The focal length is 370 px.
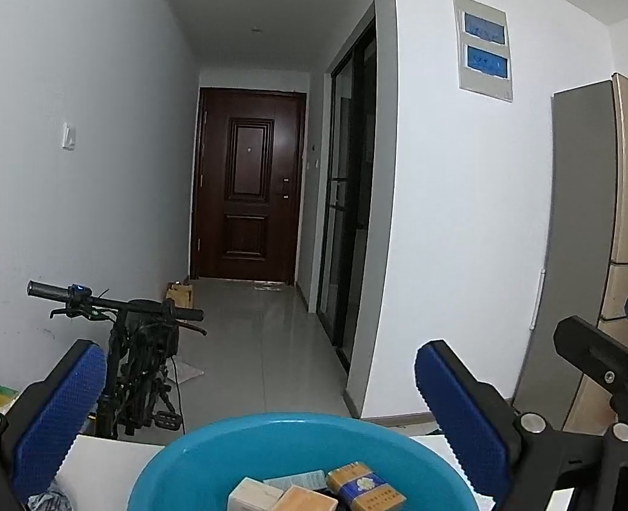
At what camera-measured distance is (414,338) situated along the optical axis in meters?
1.69

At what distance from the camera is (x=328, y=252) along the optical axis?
3.17 m

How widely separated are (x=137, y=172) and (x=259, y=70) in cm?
250.2

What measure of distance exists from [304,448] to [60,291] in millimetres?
625

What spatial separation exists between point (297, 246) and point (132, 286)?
96.39 inches

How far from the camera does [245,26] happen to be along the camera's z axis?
264.3cm

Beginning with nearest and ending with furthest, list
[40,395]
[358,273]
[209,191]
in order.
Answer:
[40,395] < [358,273] < [209,191]

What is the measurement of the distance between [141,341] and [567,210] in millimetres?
2007

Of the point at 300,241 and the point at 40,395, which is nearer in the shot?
the point at 40,395

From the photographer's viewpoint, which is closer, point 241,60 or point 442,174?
point 442,174

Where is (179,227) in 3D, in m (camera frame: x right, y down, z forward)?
(-1.266, -0.255, 3.344)

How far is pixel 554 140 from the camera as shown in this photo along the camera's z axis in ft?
5.25

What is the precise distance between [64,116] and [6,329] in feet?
2.42

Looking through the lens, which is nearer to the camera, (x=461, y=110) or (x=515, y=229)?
(x=461, y=110)

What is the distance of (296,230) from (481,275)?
2757 millimetres

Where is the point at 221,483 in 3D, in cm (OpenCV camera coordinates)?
(-10.2, 28.1, 38.5)

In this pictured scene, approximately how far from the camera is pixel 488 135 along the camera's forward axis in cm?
154.7

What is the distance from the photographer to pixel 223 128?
12.747ft

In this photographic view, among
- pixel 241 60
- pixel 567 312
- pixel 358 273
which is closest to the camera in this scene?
pixel 567 312

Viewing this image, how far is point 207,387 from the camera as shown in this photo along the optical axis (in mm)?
1945

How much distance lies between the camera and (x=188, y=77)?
3.10 meters

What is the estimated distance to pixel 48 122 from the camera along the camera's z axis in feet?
2.93

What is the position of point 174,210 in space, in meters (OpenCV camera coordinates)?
(-1.218, -0.388, 3.099)
